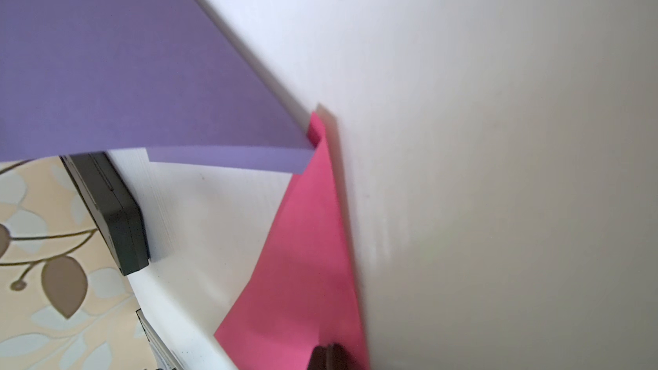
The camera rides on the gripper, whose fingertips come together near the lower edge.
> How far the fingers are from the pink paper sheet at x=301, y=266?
36 millimetres
